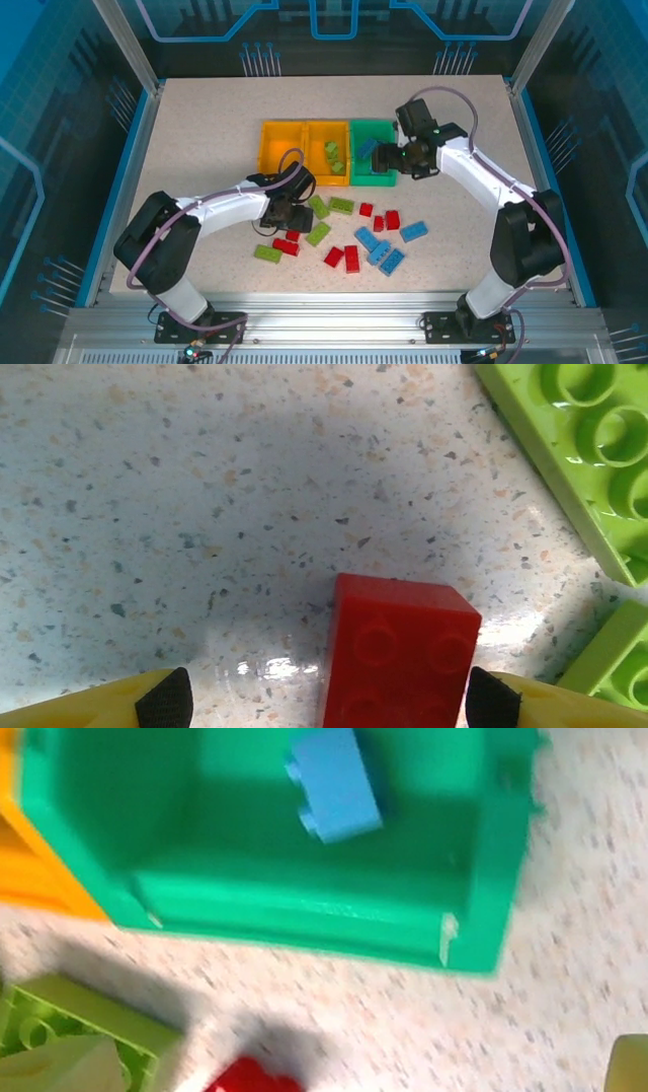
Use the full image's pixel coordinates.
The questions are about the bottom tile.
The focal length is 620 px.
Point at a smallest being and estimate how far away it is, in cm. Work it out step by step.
Location: (336, 778)
Edges: (314, 731), (346, 837)
Span in pixels = √((346 − 314)² + (837 − 731)²) = 111 px
Physical span ≈ 3.3 cm
Depth = focal length × physical span / span in pixels = 620 × 3.3 / 111 = 18.4 cm
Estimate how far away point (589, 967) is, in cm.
19.8
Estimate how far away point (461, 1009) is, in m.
0.209
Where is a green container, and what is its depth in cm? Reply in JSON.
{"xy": [321, 902], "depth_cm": 17.1}
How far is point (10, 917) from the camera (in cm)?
24.9
